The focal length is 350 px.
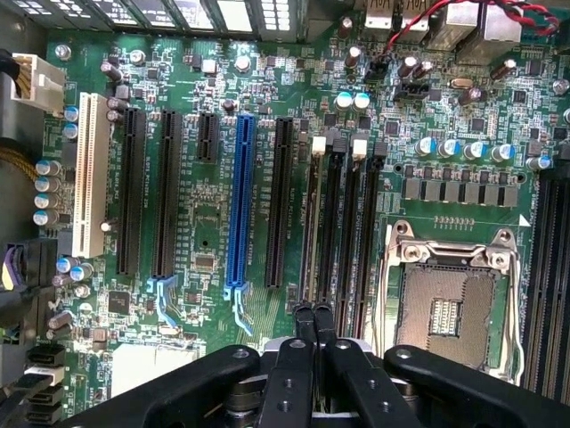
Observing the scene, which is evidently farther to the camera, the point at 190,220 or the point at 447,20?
the point at 190,220

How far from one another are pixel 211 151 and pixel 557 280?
0.642ft

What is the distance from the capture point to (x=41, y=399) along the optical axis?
193 mm

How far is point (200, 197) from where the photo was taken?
194 millimetres

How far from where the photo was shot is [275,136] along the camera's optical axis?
0.602ft

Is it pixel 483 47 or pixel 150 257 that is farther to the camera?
pixel 150 257

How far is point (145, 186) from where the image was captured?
0.637ft

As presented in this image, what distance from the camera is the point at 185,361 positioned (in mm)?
194

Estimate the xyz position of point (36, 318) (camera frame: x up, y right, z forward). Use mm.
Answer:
(-53, -132, 184)

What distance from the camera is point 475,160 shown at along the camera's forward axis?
18.8cm

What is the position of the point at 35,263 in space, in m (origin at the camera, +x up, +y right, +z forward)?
(-0.024, -0.129, 0.180)

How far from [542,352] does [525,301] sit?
0.029 metres

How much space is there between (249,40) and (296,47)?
0.026 m

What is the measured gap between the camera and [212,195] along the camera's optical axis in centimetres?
19.4

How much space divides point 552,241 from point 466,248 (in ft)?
0.154

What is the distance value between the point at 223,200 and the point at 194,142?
3.6cm

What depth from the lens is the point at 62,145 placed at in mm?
190

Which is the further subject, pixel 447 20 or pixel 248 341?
pixel 248 341

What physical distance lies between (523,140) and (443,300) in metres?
0.096

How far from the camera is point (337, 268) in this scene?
0.628ft

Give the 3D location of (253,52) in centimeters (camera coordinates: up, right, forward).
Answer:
(9.0, -1.7, 19.0)
